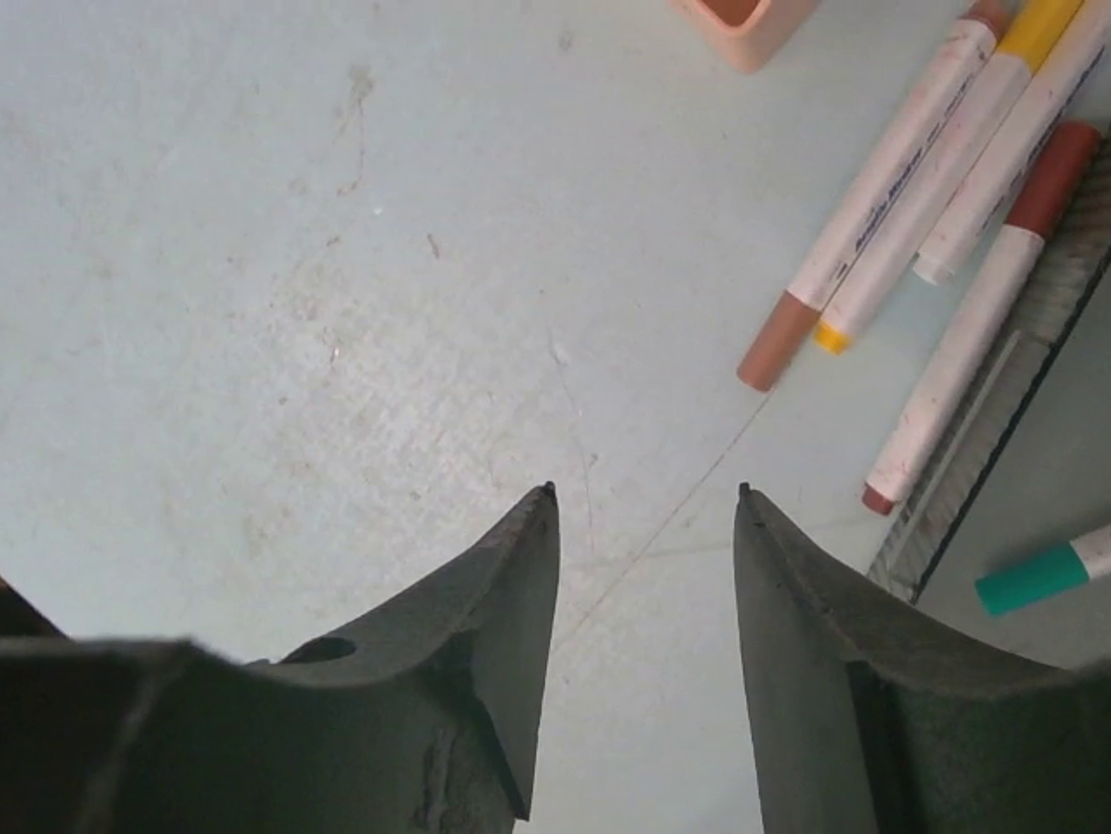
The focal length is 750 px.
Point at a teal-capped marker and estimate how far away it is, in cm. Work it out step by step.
Pixel: (1049, 574)
Endpoints: (979, 599), (1080, 560)
Span in the image = sqrt((1080 - 979)^2 + (599 - 560)^2) = 108 px
True span ≈ 3.1 cm
Distance from the camera = focal length * true span / span in the image = 750 * 3.1 / 108 = 21.5 cm
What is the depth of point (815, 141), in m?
0.222
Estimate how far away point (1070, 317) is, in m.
0.171
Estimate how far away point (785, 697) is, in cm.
9.0
